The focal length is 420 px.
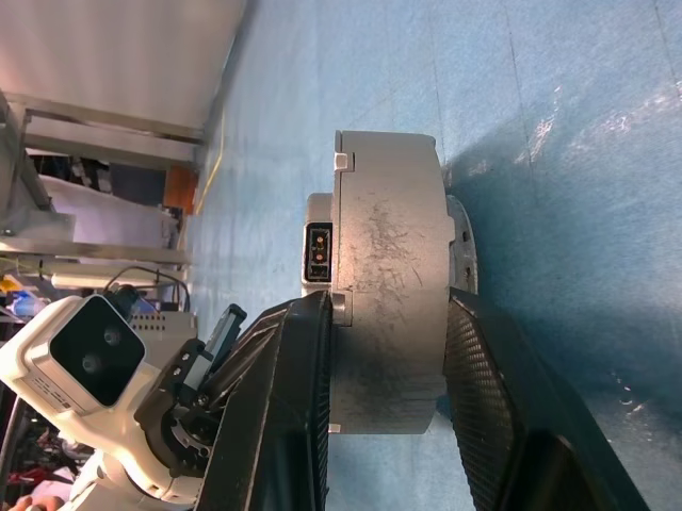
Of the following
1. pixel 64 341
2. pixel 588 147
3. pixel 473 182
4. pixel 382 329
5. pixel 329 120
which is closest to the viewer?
pixel 382 329

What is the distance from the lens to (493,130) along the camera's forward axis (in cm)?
14.6

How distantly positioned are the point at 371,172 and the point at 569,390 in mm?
63

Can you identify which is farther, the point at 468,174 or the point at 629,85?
the point at 468,174

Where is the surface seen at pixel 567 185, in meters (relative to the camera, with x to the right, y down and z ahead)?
(0.064, -0.019, 0.116)

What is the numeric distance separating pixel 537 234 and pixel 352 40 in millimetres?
210

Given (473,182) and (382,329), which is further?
(473,182)

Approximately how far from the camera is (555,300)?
4.50 inches

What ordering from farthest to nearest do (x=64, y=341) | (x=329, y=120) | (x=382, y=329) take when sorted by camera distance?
(x=329, y=120)
(x=64, y=341)
(x=382, y=329)

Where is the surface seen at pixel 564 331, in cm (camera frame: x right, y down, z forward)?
(6.0, 2.0, 11.1)

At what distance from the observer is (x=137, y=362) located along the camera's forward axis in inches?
8.22

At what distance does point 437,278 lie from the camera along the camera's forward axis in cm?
9.1

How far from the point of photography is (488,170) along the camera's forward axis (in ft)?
0.48

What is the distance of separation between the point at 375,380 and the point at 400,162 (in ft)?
0.17

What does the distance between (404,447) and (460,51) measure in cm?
16.3

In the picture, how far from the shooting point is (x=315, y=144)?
318 millimetres

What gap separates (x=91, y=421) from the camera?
19.0 cm

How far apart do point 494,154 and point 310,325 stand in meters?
0.10

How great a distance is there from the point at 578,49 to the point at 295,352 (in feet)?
0.38

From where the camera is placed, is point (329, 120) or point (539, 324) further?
point (329, 120)

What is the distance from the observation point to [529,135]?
0.429 ft

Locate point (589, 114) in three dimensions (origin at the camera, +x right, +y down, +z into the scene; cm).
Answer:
(6.8, -3.8, 11.2)

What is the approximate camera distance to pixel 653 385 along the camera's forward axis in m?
0.09
